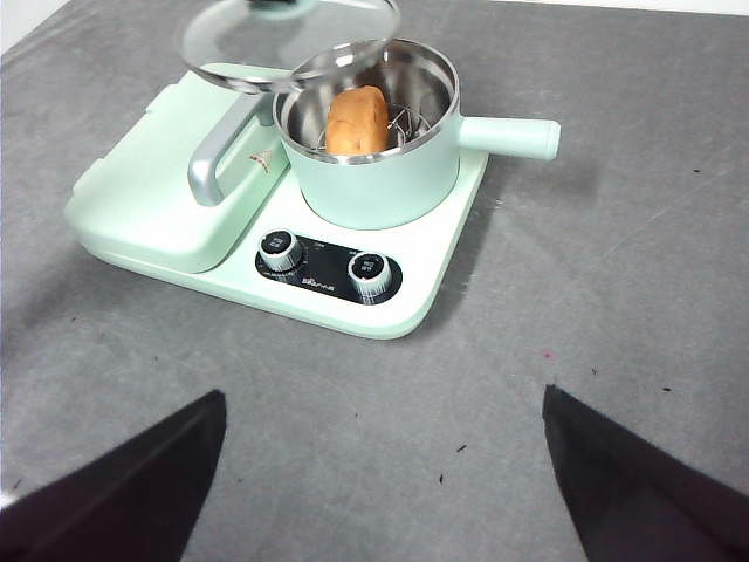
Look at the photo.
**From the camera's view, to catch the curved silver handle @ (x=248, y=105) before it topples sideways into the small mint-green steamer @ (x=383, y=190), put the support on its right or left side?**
Right.

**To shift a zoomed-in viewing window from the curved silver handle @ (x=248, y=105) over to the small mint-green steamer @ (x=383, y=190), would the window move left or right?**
Right.

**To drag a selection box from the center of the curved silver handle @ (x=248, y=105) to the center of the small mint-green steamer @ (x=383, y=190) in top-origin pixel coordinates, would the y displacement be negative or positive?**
Positive.

